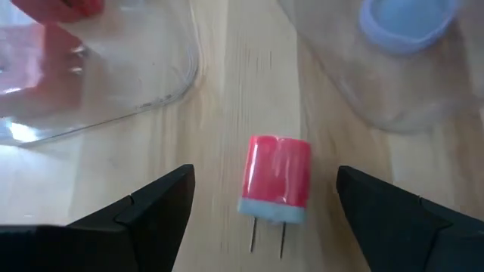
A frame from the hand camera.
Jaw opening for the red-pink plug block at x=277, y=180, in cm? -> Best guess: 2.8cm.
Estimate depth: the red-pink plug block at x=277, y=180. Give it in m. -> Approximately 0.103m.
